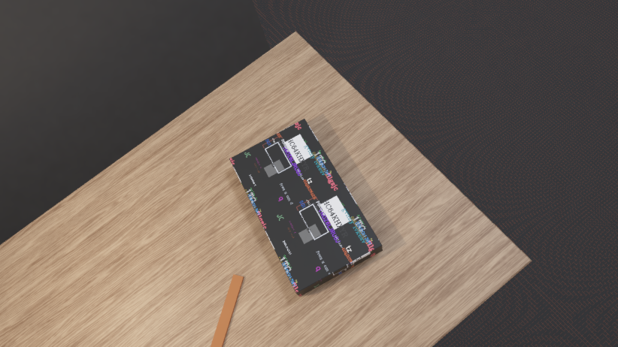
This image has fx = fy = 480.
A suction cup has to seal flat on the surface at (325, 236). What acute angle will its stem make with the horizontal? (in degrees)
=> 90 deg
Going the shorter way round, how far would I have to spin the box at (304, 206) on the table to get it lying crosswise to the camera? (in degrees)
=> 62 deg
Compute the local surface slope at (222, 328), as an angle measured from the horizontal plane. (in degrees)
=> 1 deg
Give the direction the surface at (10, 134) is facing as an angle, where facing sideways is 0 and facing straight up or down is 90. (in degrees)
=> 0 deg
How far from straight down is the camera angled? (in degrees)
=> 24 deg
